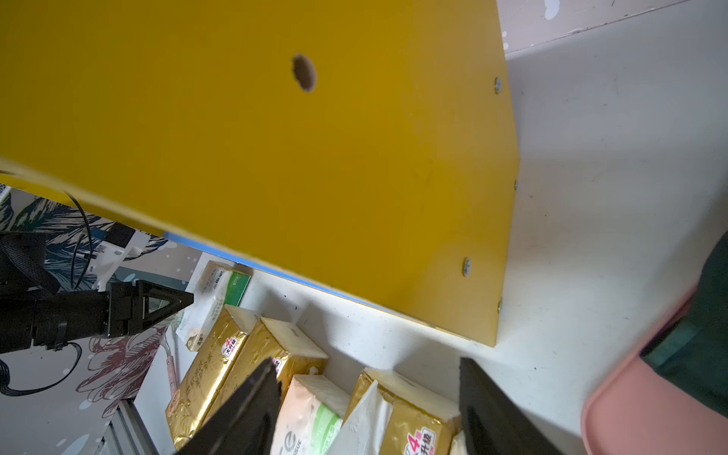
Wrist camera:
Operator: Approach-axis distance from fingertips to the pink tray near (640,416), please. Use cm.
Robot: 4.2cm along the approach axis.
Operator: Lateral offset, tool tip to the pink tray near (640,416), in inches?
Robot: From here, 7.5in right.
